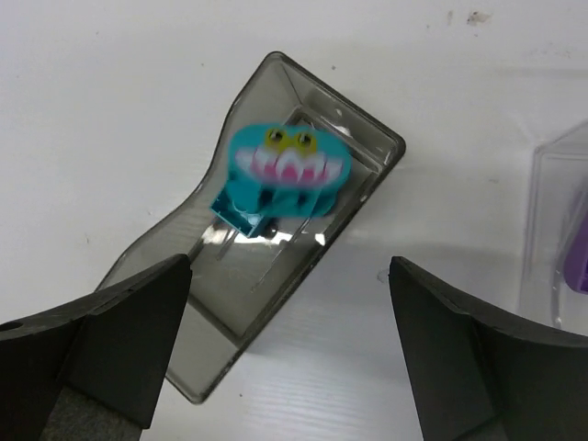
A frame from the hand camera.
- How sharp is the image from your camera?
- Somewhat soft and slightly blurry.
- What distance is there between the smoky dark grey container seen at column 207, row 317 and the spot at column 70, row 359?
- Close to 0.166 meters.
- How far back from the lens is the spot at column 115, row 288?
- The depth is 0.105 meters.
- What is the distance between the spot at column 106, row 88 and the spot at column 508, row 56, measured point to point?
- 0.265 meters or so.
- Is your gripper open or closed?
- Your gripper is open, with a wide gap between its two fingers.
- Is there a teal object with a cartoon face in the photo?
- Yes, there is.
